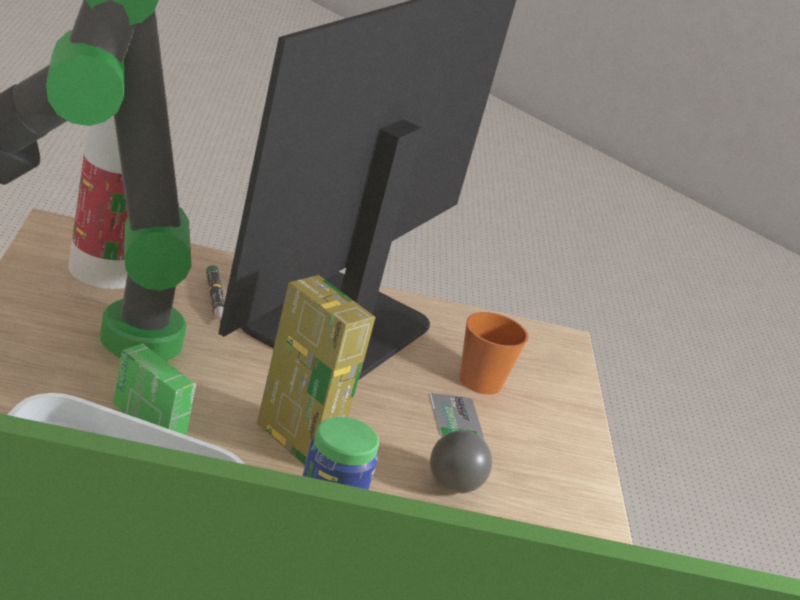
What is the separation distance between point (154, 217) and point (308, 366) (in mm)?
236

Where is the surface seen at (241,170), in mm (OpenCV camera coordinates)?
(-469, -383, 3934)

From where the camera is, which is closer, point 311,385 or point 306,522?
point 306,522

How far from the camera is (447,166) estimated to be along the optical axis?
1741 mm

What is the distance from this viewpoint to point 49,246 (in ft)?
5.464

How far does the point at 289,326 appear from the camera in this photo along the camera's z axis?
1.372m

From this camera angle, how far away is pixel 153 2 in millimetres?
1286

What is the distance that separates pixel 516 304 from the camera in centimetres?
361.6

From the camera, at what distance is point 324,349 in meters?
1.341

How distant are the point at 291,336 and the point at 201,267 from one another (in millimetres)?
376

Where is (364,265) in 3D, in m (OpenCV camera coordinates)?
(-0.042, -0.041, 1.579)

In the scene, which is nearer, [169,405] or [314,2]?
[169,405]

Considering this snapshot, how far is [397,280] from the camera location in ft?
11.716

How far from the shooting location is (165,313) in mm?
1490

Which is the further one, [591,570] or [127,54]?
[127,54]

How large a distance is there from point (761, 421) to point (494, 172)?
4.537 feet

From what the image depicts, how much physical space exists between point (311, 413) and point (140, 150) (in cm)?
32.5
